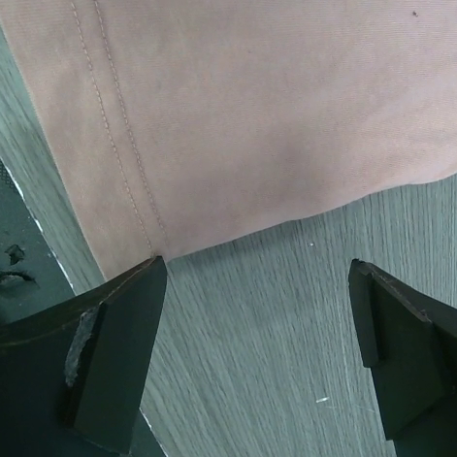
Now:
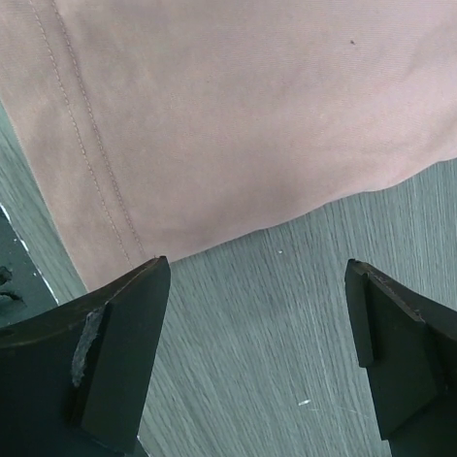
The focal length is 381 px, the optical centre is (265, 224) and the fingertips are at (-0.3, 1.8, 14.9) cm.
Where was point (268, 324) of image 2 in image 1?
[292, 319]
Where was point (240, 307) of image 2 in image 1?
[264, 300]
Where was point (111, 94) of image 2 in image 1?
[140, 61]
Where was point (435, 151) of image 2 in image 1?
out of view
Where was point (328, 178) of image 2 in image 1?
[371, 167]
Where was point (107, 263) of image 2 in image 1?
[127, 250]
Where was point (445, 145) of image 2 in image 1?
out of view
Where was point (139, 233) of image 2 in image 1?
[163, 219]
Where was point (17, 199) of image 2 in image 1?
[32, 174]
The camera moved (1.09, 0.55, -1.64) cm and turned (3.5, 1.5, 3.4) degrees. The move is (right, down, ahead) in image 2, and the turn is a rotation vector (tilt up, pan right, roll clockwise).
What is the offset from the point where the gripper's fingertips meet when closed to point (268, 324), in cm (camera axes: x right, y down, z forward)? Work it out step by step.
In image 1: (292, 319)
Lens distortion: small
With the camera's turn undone = (292, 319) rotated by (-3.5, -1.5, -3.4) degrees = (289, 342)
Parallax in x = 289 - 268 = 21 px
Pixels from centre = 289 - 265 = 24 px
Depth = (focal length * move right - pixels from centre * move ahead) / parallax = (381 * 1.09 - 24 * (-1.64)) / 21 = (415.29 - (-39.36)) / 21 = 454.65 / 21 = 21.6 cm
Right of the camera = (x - centre x) * depth / focal length = (268 - 265) * 21.6 / 381 = 0.2 cm
Down from the camera = (y - centre y) * depth / focal length = (324 - 224) * 21.6 / 381 = 5.7 cm
From the fingertips = (right, down, depth) - fingertips = (0.2, 5.7, 21.6) - (-0.3, 1.8, 14.9) = (0.5, 3.9, 6.7) cm
Between the fingers? no
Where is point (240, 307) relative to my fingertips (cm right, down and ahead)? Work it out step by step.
In image 1: (264, 300)
Lens distortion: small
With the camera's turn undone = (264, 300) rotated by (-3.5, -1.5, -3.4) degrees = (259, 325)
Parallax in x = 259 - 240 = 19 px
Pixels from centre = 259 - 265 = -6 px
Depth = (focal length * move right - pixels from centre * move ahead) / parallax = (381 * 1.09 - (-6) * (-1.64)) / 19 = (415.29 - 9.84) / 19 = 405.45 / 19 = 21.3 cm
Right of the camera = (x - centre x) * depth / focal length = (240 - 265) * 21.3 / 381 = -1.4 cm
Down from the camera = (y - centre y) * depth / focal length = (307 - 224) * 21.3 / 381 = 4.6 cm
From the fingertips = (right, down, depth) - fingertips = (-1.4, 4.6, 21.3) - (-0.3, 1.8, 14.9) = (-1.1, 2.8, 6.4) cm
Between the fingers? no
